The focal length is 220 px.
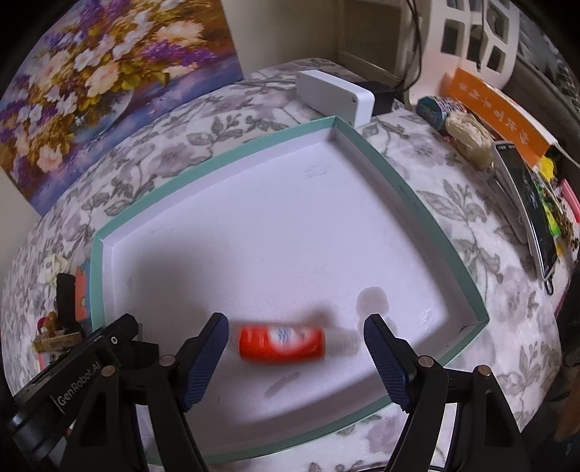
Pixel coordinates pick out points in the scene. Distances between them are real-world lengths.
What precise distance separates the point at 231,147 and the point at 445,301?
0.268 m

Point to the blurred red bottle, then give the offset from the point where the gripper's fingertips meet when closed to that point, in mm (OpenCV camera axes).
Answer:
[281, 343], offset (-9, 17, 0)

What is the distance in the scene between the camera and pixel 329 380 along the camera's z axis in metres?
0.133

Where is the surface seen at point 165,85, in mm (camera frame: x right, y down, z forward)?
(-229, -303, 258)

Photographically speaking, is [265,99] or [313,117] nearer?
[313,117]

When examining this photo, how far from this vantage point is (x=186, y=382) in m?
0.062

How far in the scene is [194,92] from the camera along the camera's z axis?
0.297 meters

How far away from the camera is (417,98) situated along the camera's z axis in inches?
9.56

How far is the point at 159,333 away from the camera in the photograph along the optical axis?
0.153m

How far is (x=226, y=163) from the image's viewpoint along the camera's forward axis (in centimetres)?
19.4

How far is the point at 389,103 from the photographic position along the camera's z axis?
226mm

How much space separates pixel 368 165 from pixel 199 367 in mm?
201

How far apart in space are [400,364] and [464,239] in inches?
6.36

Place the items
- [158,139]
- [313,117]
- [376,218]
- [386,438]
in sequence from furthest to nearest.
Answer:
[158,139]
[313,117]
[376,218]
[386,438]

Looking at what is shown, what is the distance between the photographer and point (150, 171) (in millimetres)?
235

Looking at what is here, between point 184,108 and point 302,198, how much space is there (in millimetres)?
309

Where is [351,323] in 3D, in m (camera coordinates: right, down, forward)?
(0.040, 0.047, 0.147)

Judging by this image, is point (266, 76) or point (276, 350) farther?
point (266, 76)
